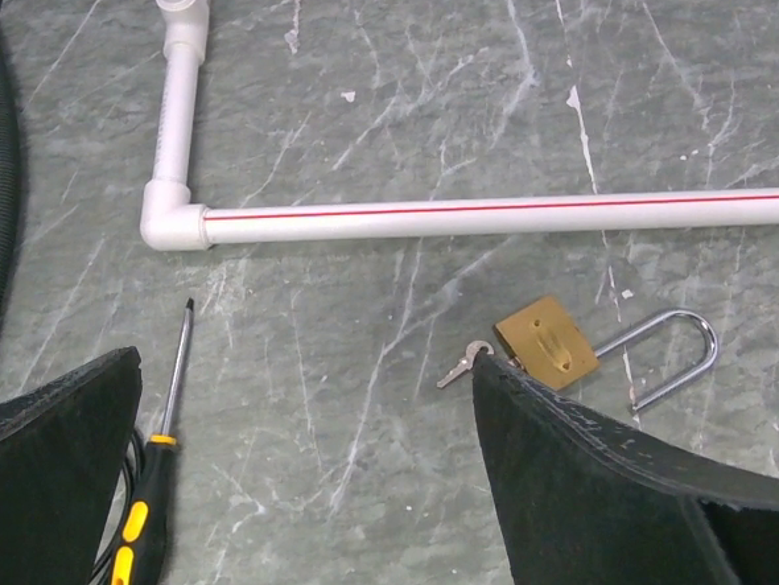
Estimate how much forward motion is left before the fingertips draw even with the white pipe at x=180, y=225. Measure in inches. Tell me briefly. Something like 8.3 inches.
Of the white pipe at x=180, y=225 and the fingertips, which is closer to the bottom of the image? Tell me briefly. The fingertips are closer to the bottom edge than the white pipe at x=180, y=225.
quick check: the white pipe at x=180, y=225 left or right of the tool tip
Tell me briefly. Hmm, left.
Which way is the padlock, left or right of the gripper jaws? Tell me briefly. Right for the padlock.
